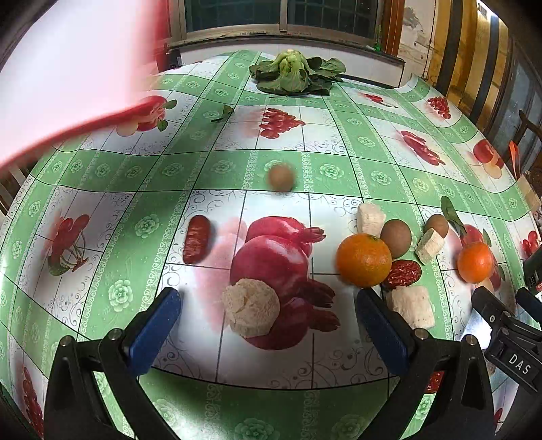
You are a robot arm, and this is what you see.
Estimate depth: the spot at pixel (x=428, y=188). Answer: about 17.1 cm
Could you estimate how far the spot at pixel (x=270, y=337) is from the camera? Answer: about 9.8 cm
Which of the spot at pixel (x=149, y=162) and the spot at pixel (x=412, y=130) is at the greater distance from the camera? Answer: the spot at pixel (x=412, y=130)
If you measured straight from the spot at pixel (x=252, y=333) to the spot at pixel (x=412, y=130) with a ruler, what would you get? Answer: about 36.7 cm
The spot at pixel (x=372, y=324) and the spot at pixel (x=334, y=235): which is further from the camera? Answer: the spot at pixel (x=334, y=235)
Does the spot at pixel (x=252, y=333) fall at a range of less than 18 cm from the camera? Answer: yes
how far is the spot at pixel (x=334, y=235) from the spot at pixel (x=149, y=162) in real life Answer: about 19.6 cm
